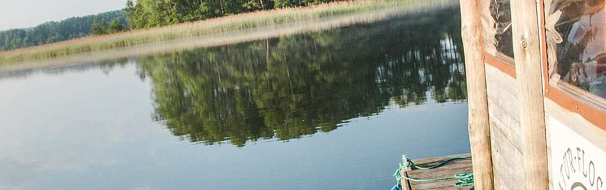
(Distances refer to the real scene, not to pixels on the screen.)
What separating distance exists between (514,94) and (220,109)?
24.9ft

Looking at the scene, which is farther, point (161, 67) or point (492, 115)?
point (161, 67)

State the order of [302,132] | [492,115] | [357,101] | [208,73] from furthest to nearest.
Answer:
[208,73] → [357,101] → [302,132] → [492,115]

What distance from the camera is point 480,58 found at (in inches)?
130

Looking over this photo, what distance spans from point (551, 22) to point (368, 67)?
1025 cm

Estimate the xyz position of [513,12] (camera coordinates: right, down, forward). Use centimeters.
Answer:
(71, -28, 241)

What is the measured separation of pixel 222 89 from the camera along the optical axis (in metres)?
12.1

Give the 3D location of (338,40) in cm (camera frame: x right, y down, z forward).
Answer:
(92, -143, 1855)

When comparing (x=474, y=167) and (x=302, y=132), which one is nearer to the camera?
(x=474, y=167)

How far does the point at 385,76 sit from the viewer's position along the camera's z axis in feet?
36.1

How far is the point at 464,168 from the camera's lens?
4.41 metres

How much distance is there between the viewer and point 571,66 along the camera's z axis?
6.84 feet

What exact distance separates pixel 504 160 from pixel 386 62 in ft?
30.9

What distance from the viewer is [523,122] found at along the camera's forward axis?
98.4 inches

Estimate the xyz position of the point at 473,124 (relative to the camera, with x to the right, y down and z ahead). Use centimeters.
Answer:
(84, 14, 351)

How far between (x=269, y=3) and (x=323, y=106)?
37788 mm

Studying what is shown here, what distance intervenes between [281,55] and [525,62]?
1420 centimetres

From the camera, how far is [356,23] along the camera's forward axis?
2480cm

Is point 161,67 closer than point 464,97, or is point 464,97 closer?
point 464,97

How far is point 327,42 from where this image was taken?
720 inches

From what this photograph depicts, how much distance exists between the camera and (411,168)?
4.59 meters

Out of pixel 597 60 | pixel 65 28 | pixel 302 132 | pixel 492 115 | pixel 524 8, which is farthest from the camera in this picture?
pixel 65 28

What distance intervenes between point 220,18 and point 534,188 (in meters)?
31.2
